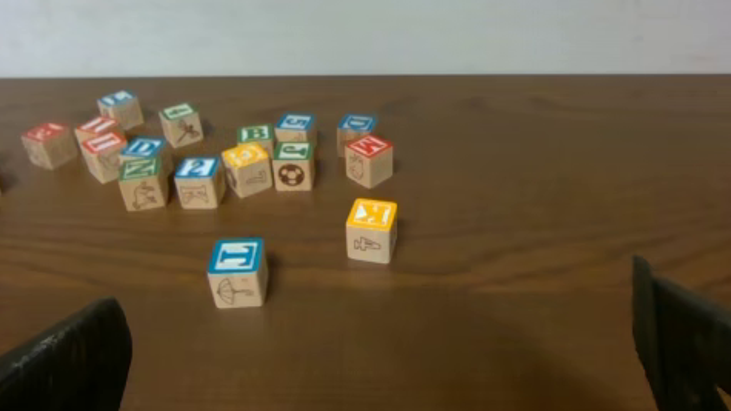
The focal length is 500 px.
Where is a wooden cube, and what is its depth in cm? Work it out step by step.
Location: (237, 263)
Endpoints: (237, 239), (237, 307)
Apparent span = 307 − 239 = 68 px
Actual span ≈ 4.1 cm
Distance from the camera = focal length × actual span ÷ apparent span = 500 × 4.1 ÷ 68 = 30.1 cm
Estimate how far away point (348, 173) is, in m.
0.43
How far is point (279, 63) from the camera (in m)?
0.61
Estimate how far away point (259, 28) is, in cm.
58.5
